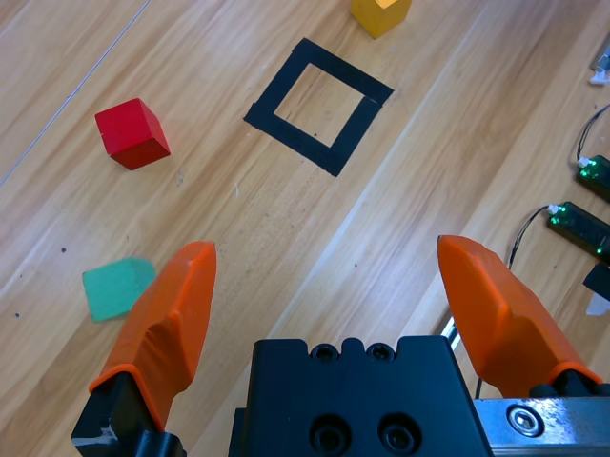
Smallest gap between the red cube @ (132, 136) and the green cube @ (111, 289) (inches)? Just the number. 3.3
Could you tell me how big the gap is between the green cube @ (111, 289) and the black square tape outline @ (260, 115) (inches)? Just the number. 5.9
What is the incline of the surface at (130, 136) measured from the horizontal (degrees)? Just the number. 1
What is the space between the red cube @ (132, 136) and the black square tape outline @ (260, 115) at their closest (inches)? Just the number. 2.8
